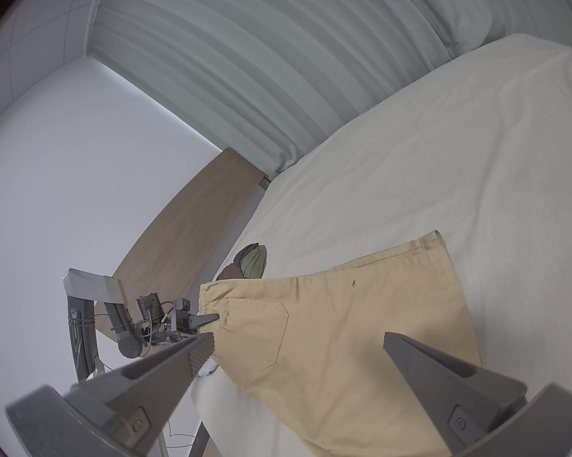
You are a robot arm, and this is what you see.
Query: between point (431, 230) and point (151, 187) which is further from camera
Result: Looks like point (151, 187).
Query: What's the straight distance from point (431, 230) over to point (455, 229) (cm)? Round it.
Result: Just about 4 cm.
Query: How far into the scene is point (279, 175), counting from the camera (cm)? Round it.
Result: Close to 145 cm.
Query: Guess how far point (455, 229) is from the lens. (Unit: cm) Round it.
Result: Somewhere near 18 cm.
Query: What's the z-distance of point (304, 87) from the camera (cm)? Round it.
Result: The depth is 95 cm.
